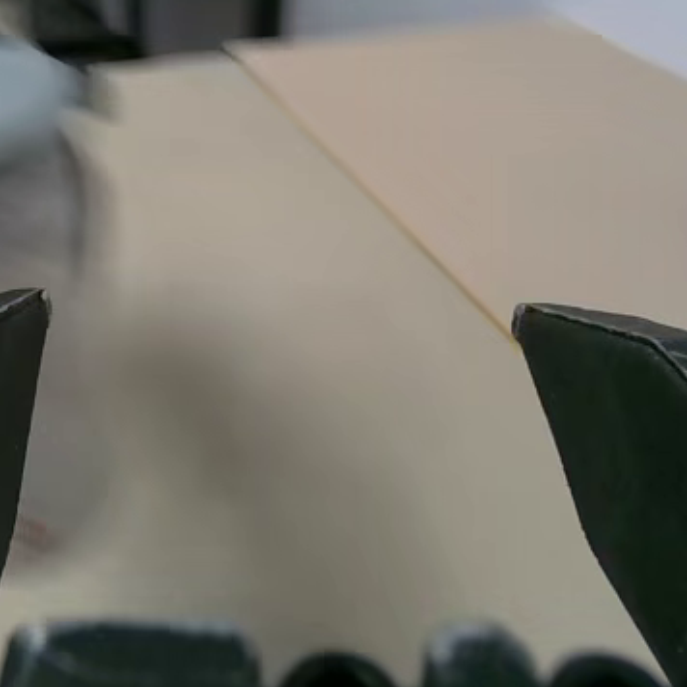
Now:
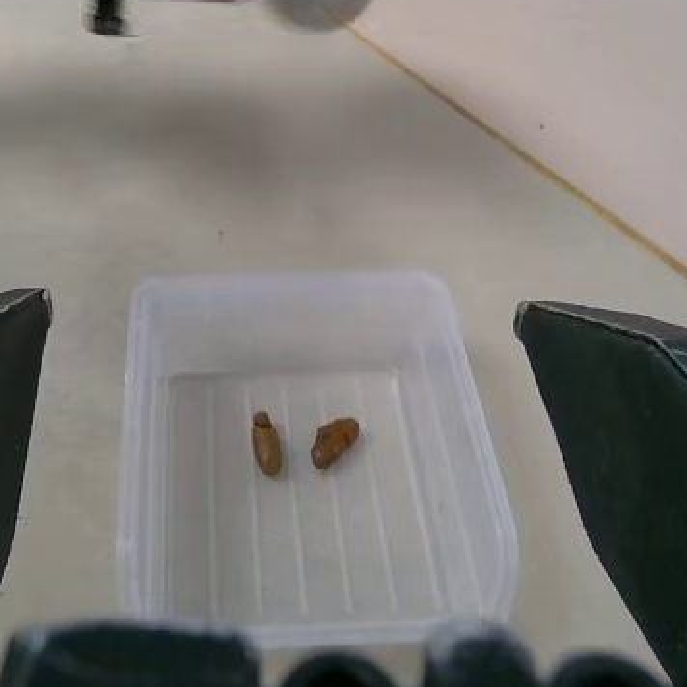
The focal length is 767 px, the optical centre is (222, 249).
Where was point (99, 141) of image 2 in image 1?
[237, 424]
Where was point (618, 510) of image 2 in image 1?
on the gripper
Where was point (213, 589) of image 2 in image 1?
out of view
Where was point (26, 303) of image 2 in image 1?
on the gripper
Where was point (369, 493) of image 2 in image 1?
out of view
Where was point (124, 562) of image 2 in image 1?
out of view
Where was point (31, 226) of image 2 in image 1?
[145, 512]
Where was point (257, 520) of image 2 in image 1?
out of view
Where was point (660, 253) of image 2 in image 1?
out of view
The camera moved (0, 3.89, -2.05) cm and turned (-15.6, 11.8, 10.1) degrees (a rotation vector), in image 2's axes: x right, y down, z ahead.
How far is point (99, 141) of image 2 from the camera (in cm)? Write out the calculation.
Match in image 1: (237, 424)
Lens distortion: small
Without the rotation = (237, 424) rotated by (15.6, -11.8, -10.1) degrees = (91, 222)
Disparity in y = 222 - 141 = 81 px
Pixels from centre = 222 - 249 = -27 px
Depth = (focal length * move down - pixels from centre * move ahead) / disparity = (767 * 3.89 - (-27) * (-2.05)) / 81 = (2983.63 - 55.35) / 81 = 2928.28 / 81 = 36.2 cm
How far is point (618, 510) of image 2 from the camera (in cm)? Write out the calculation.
Match in image 1: it moves with the camera, so can't triangulate
Depth by eye ~ 8.1 cm
